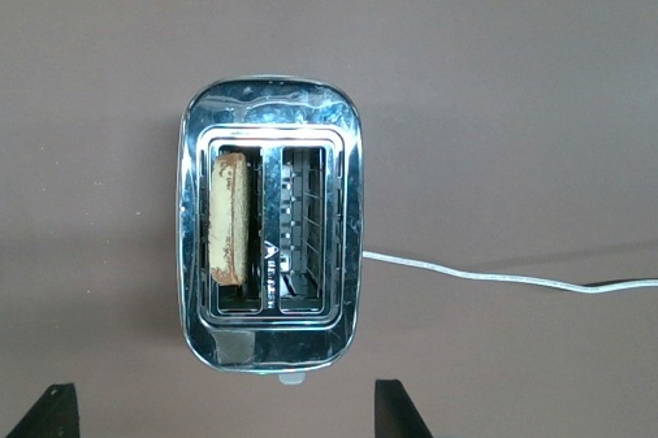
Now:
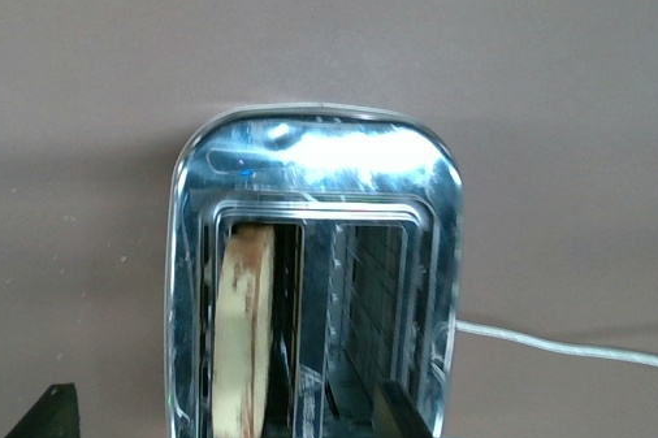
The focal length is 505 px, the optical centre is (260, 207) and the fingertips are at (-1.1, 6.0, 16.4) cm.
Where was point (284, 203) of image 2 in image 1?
[251, 134]
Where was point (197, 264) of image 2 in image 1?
[196, 174]
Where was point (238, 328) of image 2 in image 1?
[224, 195]
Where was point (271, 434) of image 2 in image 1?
[248, 300]
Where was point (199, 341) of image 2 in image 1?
[199, 226]
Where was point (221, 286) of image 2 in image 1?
[212, 176]
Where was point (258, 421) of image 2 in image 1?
[239, 262]
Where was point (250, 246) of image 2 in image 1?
[230, 156]
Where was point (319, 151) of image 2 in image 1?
[271, 100]
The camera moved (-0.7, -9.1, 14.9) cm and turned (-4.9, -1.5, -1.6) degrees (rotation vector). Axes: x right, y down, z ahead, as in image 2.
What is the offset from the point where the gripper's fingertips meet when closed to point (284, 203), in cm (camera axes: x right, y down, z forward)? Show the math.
Match in image 1: (251, 134)
Lens distortion: small
With the camera's turn undone = (251, 134) rotated by (4.9, 1.5, 1.6) degrees = (267, 89)
Shift in y = 89 - 203 = -114 px
Pixels from centre = 89 - 207 = -118 px
Depth = (focal length · move down - pixels from centre · move ahead) / shift = (505 · (-9.1) - (-118) · 14.9) / (-114) = (-4595.5 - (-1758.2)) / (-114) = -2837.3 / (-114) = 24.9 cm
Right of the camera = (x - centre x) · depth / focal length = (284 - 260) · 24.9 / 505 = 1.2 cm
Down from the camera = (y - centre y) · depth / focal length = (203 - 207) · 24.9 / 505 = -0.2 cm
Offset = (right, down, depth) - fingertips = (1.2, -0.2, 24.9) - (-1.1, 6.0, 16.4) = (2.3, -6.2, 8.5) cm
Between the fingers? no
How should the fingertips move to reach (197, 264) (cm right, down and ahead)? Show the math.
Match in image 1: (196, 174)
Lens distortion: small
With the camera's turn undone = (196, 174) rotated by (4.9, 1.5, 1.6) degrees = (210, 129)
Shift in y = 129 - 264 = -135 px
Pixels from centre = 129 - 207 = -78 px
Depth = (focal length · move down - pixels from centre · move ahead) / shift = (505 · (-9.1) - (-78) · 14.9) / (-135) = (-4595.5 - (-1162.2)) / (-135) = -3433.3 / (-135) = 25.4 cm
Right of the camera = (x - centre x) · depth / focal length = (197 - 260) · 25.4 / 505 = -3.2 cm
Down from the camera = (y - centre y) · depth / focal length = (264 - 207) · 25.4 / 505 = 2.9 cm
Offset = (right, down, depth) - fingertips = (-3.2, 2.9, 25.4) - (-1.1, 6.0, 16.4) = (-2.1, -3.1, 9.0) cm
Between the fingers? no
